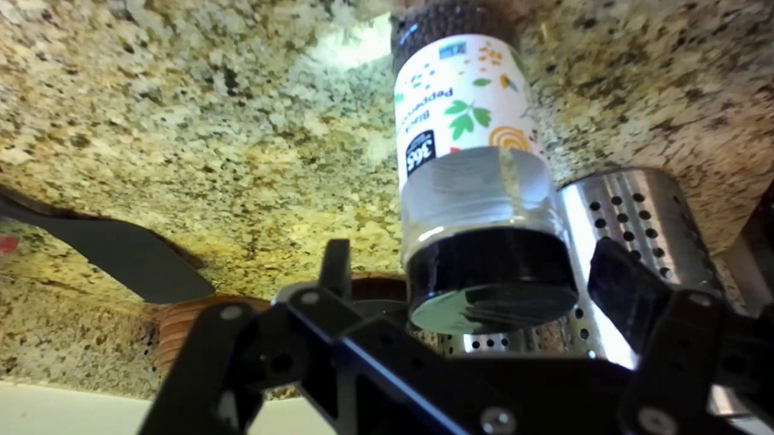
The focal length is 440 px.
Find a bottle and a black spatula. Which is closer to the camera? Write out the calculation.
Bottle: pixel (485, 258), depth ≈ 16.1 cm
Black spatula: pixel (119, 246), depth ≈ 43.4 cm
Comparison: 16.1 < 43.4
Closer to the camera: bottle
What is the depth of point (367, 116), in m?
0.299
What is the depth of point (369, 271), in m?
0.539
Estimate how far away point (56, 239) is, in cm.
43.0
